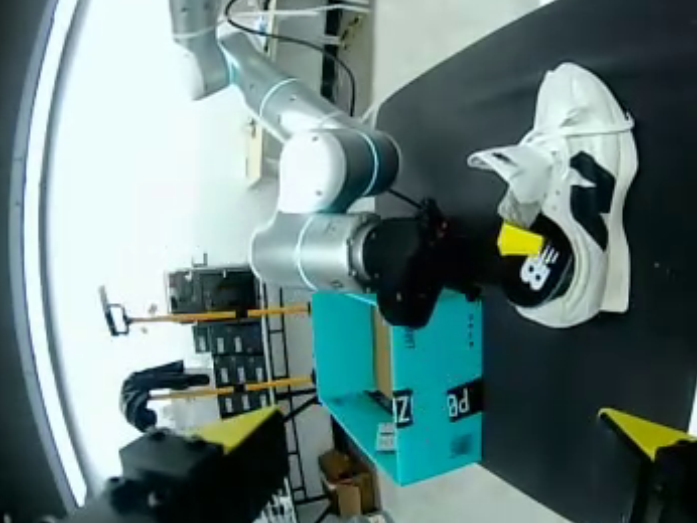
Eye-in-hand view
[INFO] the white shoe located at (577, 198)/the teal cardboard box located at (426, 379) closer to camera: The white shoe
[INFO] shallower of pixel (561, 351) and pixel (89, 300): Pixel (561, 351)
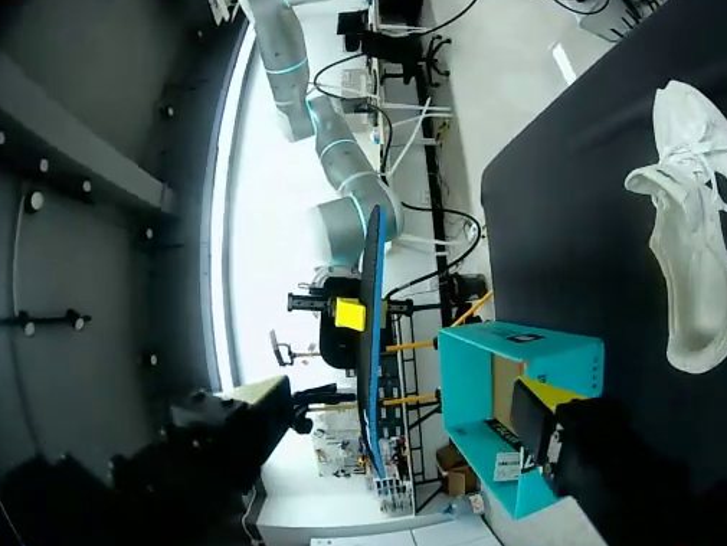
[INFO] pixel (295, 493)/the insole located at (370, 319) closer to camera: The insole located at (370, 319)
[INFO] shallower of the shoebox located at (468, 381) and pixel (251, 326): The shoebox located at (468, 381)
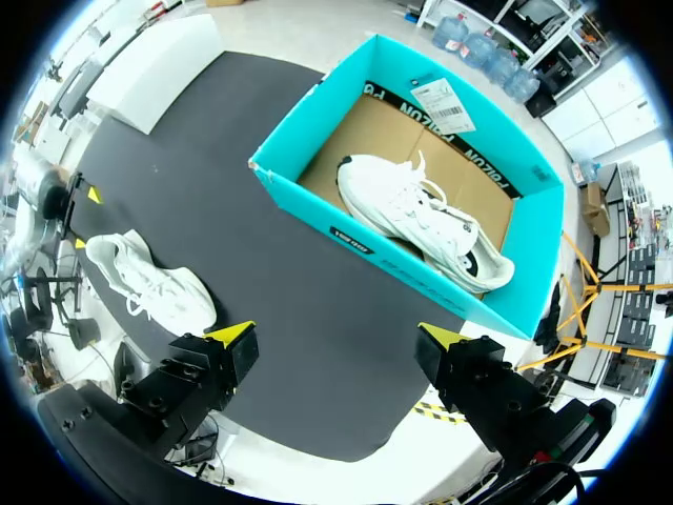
[INFO] pixel (452, 240)/pixel (422, 87) closer to camera: Pixel (452, 240)
[INFO] shallower of pixel (305, 304) and pixel (411, 265): Pixel (411, 265)
